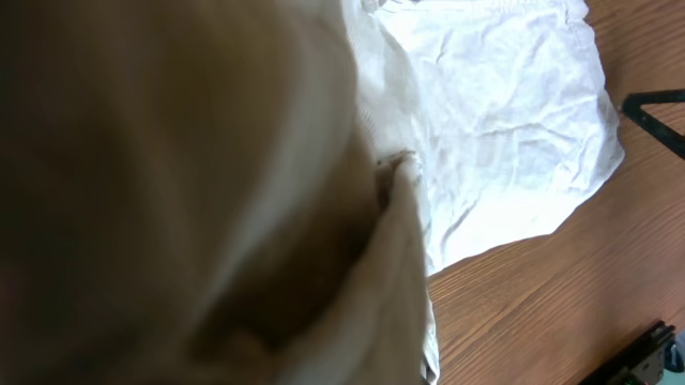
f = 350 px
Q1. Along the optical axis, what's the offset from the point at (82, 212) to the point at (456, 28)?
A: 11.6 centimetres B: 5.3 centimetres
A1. A: 11.6 centimetres

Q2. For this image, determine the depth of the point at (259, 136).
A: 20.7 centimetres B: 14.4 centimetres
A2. A: 20.7 centimetres

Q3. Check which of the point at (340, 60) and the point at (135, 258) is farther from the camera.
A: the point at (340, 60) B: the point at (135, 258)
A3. A: the point at (340, 60)

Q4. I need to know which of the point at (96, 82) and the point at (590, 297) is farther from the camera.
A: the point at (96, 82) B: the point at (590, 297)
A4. B: the point at (590, 297)

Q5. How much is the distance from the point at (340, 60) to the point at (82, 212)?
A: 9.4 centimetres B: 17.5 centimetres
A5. B: 17.5 centimetres

